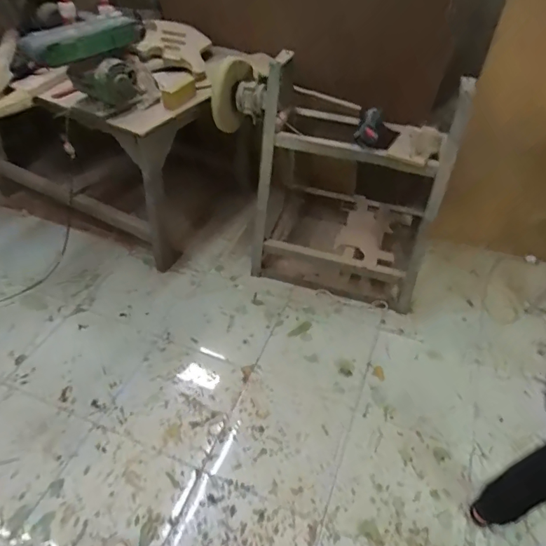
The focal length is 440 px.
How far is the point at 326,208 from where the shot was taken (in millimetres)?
2250

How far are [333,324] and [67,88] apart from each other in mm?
1327

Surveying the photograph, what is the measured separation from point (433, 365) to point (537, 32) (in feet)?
4.588

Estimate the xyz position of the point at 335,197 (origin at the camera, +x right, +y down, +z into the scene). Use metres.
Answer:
(0.313, -0.380, 2.185)

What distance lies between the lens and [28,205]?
2.017 m

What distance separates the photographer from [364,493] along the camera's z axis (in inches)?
53.78

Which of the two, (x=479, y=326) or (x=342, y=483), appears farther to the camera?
(x=479, y=326)

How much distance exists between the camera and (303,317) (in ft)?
6.049

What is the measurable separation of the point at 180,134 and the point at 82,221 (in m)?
0.594

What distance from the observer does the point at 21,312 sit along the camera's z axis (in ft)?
5.546

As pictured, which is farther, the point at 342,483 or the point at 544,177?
the point at 544,177

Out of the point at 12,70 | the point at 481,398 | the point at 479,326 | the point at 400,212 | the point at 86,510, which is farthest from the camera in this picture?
the point at 400,212

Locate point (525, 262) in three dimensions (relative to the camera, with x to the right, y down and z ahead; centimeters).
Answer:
(127.4, -5.3, 219.9)

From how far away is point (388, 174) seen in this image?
200.6 centimetres

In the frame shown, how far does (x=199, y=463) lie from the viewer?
1396 millimetres

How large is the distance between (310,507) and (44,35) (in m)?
1.579

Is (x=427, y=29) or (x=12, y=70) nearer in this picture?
(x=12, y=70)

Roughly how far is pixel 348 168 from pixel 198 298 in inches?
34.79

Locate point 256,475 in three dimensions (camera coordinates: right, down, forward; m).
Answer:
(-0.051, 0.642, 1.378)

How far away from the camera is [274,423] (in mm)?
1498

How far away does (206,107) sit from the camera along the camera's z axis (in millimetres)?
1745

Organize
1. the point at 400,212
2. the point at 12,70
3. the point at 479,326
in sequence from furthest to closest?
the point at 400,212
the point at 479,326
the point at 12,70

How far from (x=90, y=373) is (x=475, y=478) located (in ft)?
4.449
